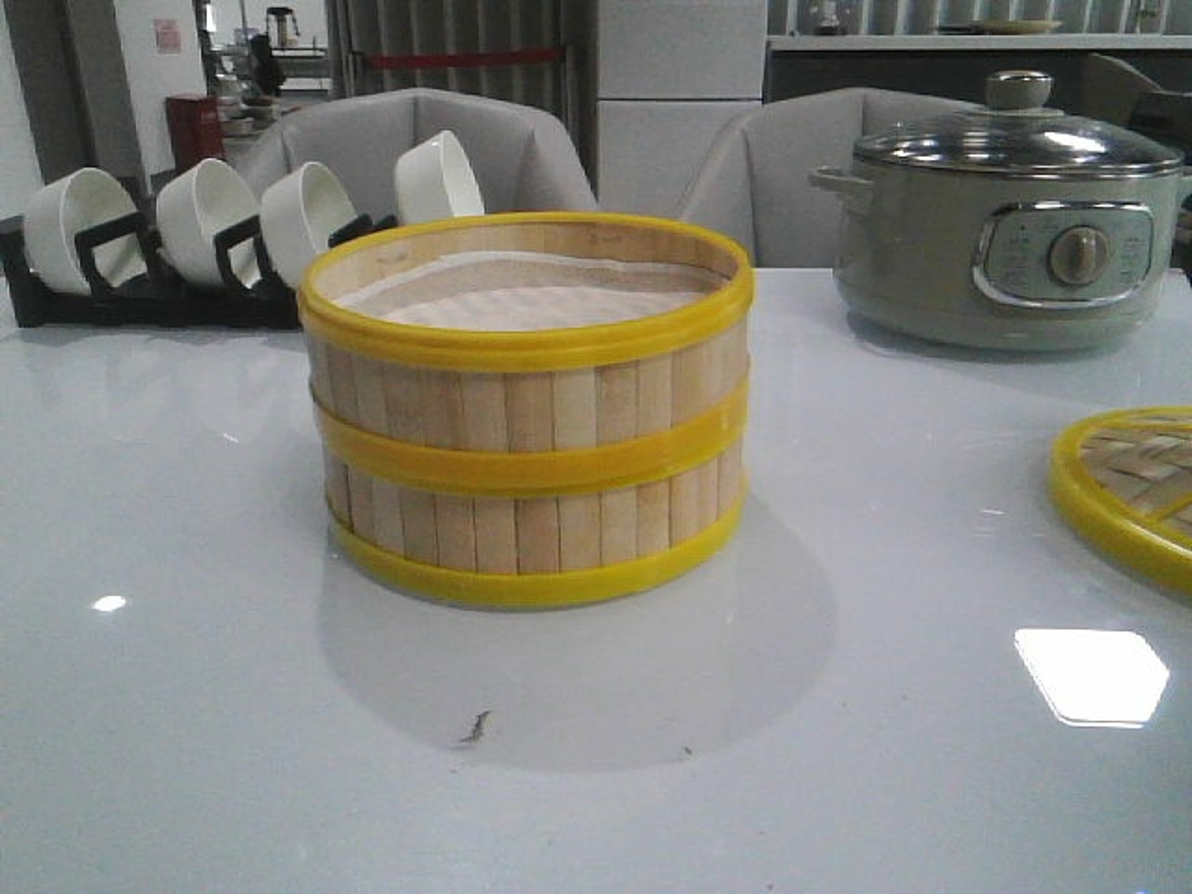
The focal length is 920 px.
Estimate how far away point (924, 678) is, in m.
0.36
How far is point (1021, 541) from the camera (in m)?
0.46
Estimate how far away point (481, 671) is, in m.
0.37
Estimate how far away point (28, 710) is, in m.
0.35
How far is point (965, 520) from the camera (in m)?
0.48
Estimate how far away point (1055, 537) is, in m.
0.46
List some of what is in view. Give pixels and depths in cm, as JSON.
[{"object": "grey electric cooking pot", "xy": [1006, 224], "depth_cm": 63.3}, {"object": "black bowl rack", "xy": [263, 306], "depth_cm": 76.7}, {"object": "glass pot lid with knob", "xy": [1017, 127], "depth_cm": 70.1}]
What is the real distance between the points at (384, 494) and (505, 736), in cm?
12.3
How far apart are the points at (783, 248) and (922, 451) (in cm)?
57.9
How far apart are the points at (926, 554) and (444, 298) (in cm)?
29.4
